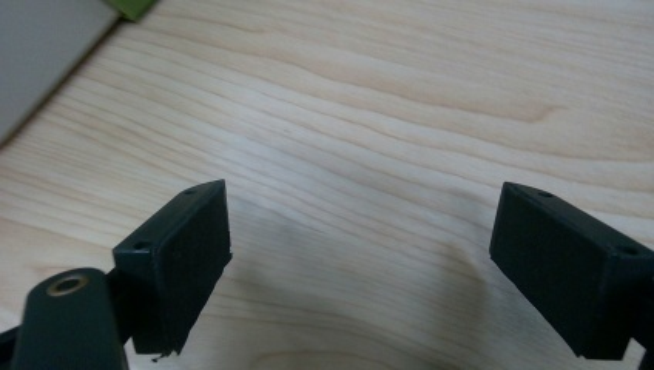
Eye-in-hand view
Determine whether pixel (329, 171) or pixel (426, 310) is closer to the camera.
Pixel (426, 310) is in front.
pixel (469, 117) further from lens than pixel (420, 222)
yes
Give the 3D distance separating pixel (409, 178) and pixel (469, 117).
About 3.9 cm, straight-line.
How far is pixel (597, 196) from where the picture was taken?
About 11.8 cm from the camera.
